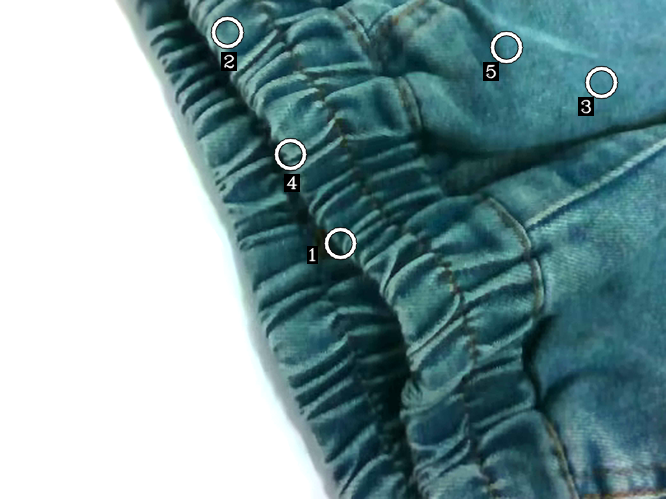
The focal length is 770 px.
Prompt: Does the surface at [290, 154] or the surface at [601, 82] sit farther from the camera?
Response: surface at [601, 82]

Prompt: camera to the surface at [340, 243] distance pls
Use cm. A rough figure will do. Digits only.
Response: 20

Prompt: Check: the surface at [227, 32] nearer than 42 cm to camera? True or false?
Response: True

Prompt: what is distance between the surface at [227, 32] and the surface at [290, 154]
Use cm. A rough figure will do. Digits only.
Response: 4

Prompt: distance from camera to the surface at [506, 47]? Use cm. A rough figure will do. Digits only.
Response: 24

